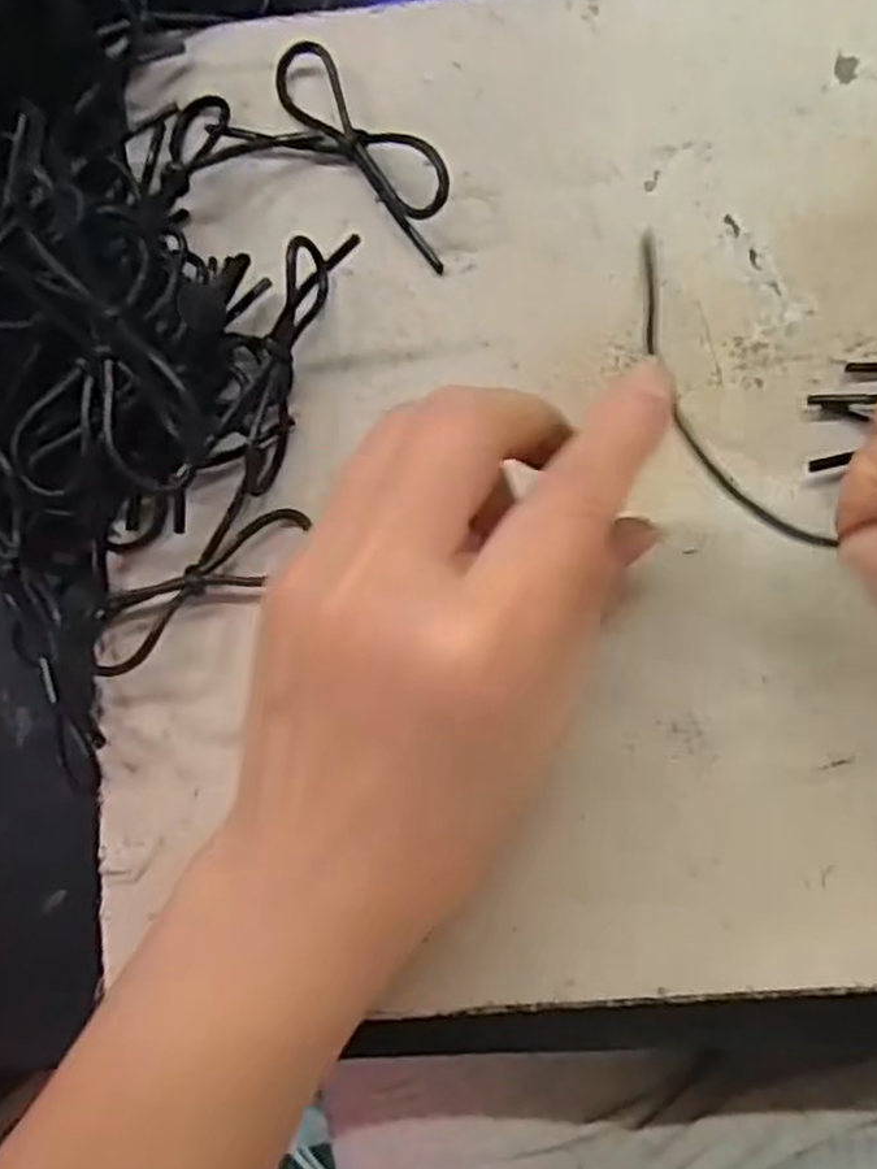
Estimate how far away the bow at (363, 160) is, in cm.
26.0
